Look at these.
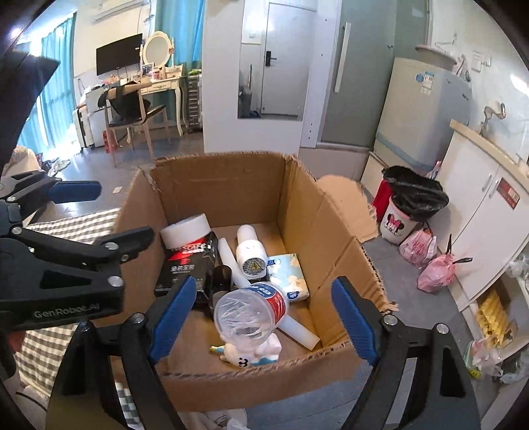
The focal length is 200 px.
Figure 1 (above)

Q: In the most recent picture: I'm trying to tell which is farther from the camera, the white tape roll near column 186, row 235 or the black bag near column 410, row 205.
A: black bag
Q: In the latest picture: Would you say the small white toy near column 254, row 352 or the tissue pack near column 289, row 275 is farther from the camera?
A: tissue pack
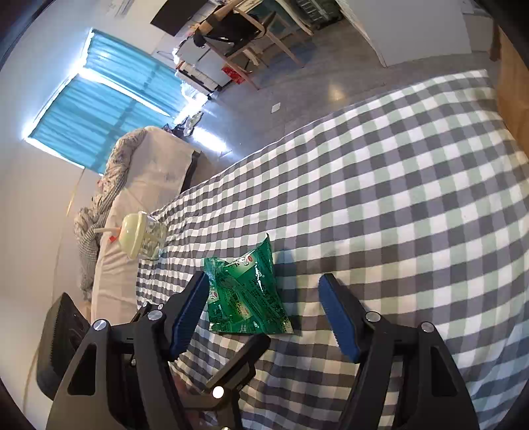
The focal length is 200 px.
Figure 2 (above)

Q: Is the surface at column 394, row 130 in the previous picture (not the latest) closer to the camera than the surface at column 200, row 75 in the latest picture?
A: Yes
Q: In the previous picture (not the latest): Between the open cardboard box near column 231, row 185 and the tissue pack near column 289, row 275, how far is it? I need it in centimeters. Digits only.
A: 17.1
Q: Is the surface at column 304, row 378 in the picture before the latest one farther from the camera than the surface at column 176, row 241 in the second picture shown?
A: No
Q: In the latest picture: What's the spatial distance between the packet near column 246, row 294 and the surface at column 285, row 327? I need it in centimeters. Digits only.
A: 3.5
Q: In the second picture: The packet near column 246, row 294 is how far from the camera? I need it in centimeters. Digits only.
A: 13.6
